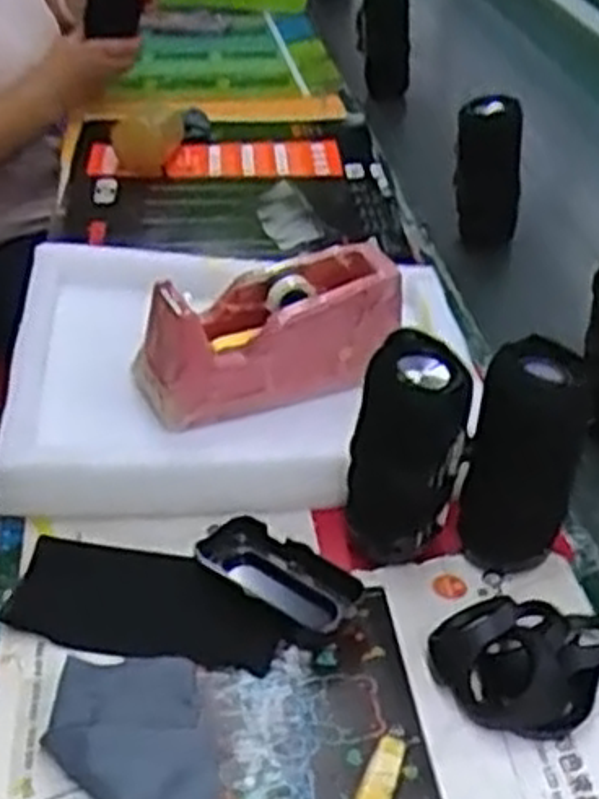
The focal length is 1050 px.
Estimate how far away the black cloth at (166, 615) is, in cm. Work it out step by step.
Edges: (13, 590), (298, 633)
Physical size: about 18.0 cm
Size in the image = sqrt((298 - 13)^2 + (633 - 590)^2) = 288 px
Depth = focal length * physical size / size in the image = 1050 * 18.0 / 288 = 65.6 cm
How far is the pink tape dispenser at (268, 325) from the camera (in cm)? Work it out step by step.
Edges: (132, 367), (401, 313)
Physical size: about 21.2 cm
Size in the image = sqrt((401 - 132)^2 + (367 - 313)^2) = 274 px
Depth = focal length * physical size / size in the image = 1050 * 21.2 / 274 = 81.2 cm
